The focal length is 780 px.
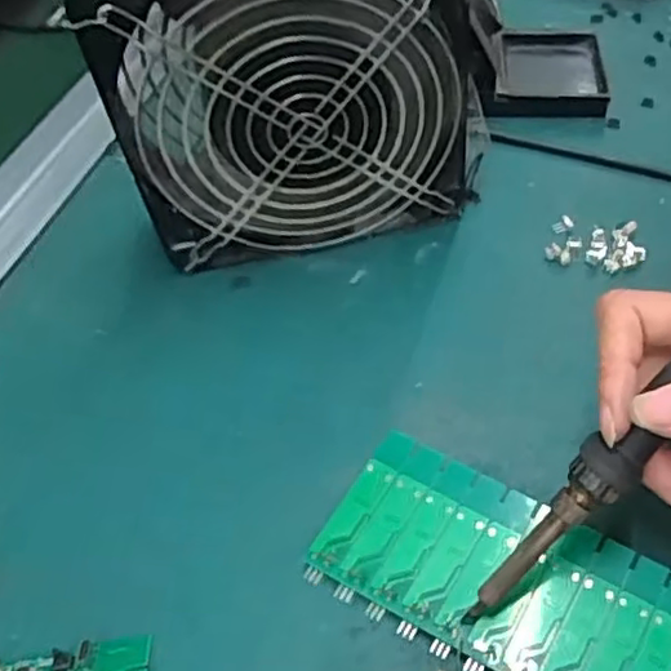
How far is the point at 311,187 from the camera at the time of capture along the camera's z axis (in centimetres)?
38.0

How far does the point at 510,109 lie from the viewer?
1.507 ft

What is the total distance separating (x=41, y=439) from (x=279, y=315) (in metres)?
0.111

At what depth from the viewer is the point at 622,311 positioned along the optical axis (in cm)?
24.9

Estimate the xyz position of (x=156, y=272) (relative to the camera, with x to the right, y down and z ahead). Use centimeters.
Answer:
(-8.3, -3.0, 41.6)

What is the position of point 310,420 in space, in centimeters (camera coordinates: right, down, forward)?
(-0.8, 3.7, 34.9)

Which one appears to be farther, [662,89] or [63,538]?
[662,89]

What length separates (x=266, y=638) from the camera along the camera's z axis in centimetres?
29.6

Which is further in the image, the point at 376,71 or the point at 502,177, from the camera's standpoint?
the point at 502,177

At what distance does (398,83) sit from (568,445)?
0.175 m

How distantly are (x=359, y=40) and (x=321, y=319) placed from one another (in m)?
0.125

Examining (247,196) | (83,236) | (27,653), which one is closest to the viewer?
(27,653)

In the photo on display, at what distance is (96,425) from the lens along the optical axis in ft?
1.194

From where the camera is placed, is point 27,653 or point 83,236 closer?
point 27,653

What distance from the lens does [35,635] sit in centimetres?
30.6

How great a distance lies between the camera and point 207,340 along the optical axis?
1.273ft

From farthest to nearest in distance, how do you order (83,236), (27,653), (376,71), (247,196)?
1. (83,236)
2. (247,196)
3. (376,71)
4. (27,653)

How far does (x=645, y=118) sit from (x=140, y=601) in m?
0.379

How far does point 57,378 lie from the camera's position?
1.251 feet

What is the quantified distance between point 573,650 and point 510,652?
0.074 ft

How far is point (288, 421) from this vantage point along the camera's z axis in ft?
1.149

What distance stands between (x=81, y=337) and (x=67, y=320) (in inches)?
0.49

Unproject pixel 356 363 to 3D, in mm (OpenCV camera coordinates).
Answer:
(12, 13, 365)
